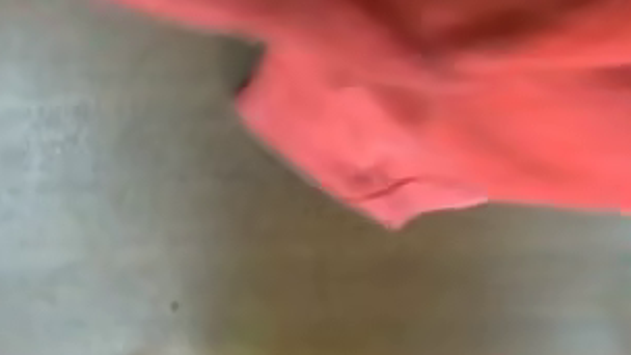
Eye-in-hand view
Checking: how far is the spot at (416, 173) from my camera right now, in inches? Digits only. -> 8.6
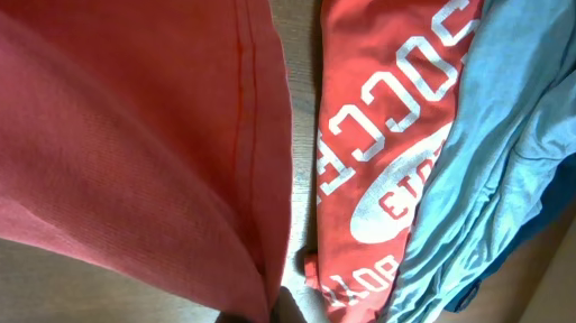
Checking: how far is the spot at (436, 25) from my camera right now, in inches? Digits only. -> 10.9
